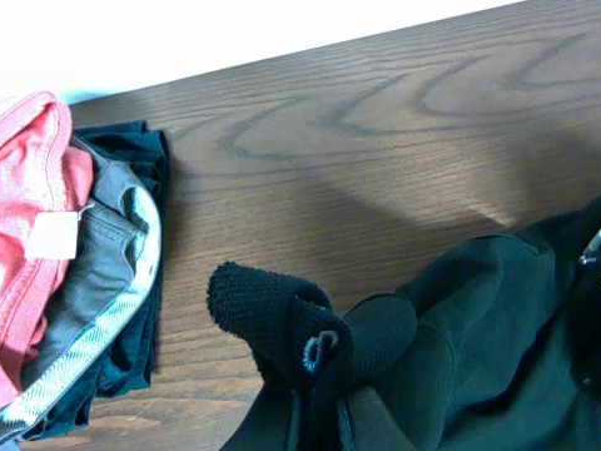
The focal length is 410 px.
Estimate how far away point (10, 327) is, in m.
0.249
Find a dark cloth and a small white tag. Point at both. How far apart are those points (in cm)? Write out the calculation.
Dark cloth: at (133, 144), depth ≈ 39.8 cm
Small white tag: at (55, 231), depth ≈ 27.9 cm
Offset in the image plane ≈ 8.3 cm
Depth offset = 39.8 - 27.9 = 11.9 cm
Distance = sqrt(offset in the image plane^2 + depth offset^2) = sqrt(8.3^2 + 11.9^2) = 14.5 cm
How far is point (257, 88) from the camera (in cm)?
44.4
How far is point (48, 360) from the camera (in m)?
0.264
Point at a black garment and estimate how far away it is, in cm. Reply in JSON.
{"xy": [458, 382], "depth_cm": 28.8}
